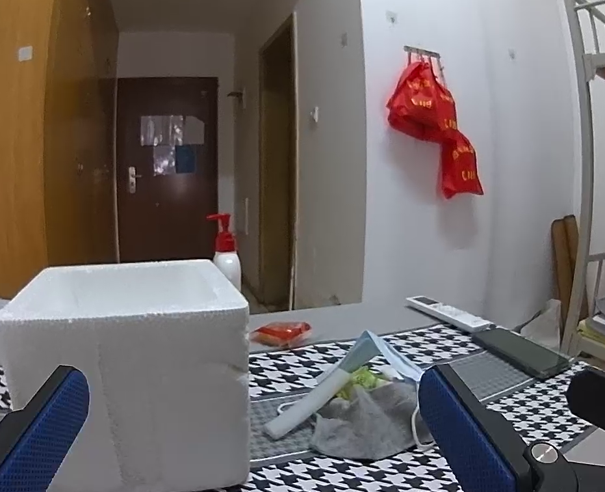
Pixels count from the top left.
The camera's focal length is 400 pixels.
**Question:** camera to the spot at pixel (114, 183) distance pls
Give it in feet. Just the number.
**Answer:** 11.9

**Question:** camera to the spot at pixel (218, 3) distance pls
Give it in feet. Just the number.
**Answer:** 9.8

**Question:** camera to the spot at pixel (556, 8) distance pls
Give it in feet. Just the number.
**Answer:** 6.4

